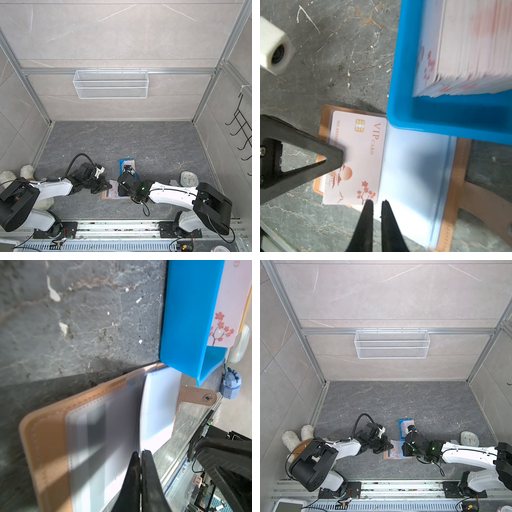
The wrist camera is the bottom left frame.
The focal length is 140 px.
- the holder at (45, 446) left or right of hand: left
